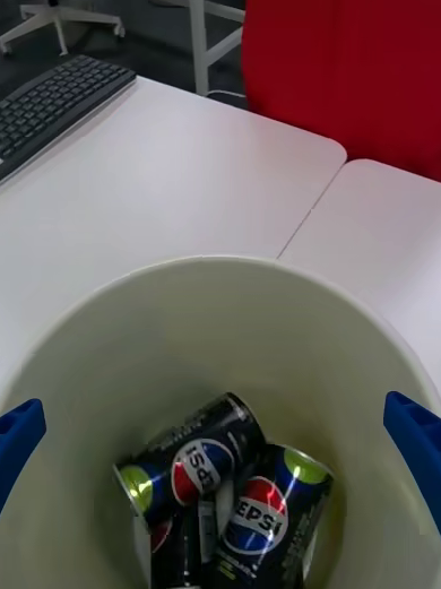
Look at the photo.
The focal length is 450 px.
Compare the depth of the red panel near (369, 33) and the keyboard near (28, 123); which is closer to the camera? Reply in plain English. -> The red panel is in front.
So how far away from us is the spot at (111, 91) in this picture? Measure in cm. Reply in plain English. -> Depth: 73.0 centimetres.
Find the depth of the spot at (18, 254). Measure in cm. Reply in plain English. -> The camera is 56.0 centimetres from the spot at (18, 254).
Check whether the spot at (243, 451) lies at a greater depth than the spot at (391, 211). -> No
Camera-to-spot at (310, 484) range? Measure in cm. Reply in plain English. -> Roughly 28.6 centimetres from the viewpoint.
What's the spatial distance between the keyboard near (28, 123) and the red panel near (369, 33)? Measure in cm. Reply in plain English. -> I get 50.5 centimetres.
